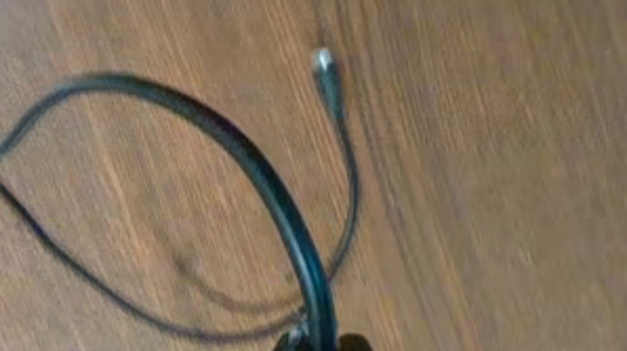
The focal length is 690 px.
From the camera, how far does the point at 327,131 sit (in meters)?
0.304

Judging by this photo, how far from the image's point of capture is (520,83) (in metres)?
0.321

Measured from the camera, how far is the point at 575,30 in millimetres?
325

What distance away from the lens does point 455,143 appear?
12.48 inches

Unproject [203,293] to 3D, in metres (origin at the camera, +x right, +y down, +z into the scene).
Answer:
(-0.047, 0.050, 0.299)

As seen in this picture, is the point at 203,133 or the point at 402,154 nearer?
the point at 203,133

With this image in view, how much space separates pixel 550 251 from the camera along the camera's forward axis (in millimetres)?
331

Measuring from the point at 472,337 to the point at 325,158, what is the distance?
111 mm

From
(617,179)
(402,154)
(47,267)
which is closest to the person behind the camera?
(47,267)

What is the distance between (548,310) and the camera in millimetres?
333

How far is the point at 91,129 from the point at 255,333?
11.2cm

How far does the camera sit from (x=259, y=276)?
0.303 meters

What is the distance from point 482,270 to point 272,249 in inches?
3.97

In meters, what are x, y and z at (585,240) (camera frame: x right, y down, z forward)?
(0.134, 0.032, 0.334)

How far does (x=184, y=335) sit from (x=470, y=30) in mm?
188

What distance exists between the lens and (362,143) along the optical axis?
30.8 cm

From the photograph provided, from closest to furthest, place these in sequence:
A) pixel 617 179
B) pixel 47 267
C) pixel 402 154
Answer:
pixel 47 267
pixel 402 154
pixel 617 179

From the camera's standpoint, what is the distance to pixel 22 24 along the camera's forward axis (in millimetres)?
276

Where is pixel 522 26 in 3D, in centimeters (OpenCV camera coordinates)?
(10.0, -7.2, 32.0)

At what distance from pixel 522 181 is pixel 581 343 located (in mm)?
87

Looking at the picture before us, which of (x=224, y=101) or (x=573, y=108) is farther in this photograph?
(x=573, y=108)

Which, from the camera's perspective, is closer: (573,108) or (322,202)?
(322,202)

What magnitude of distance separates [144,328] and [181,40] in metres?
0.123
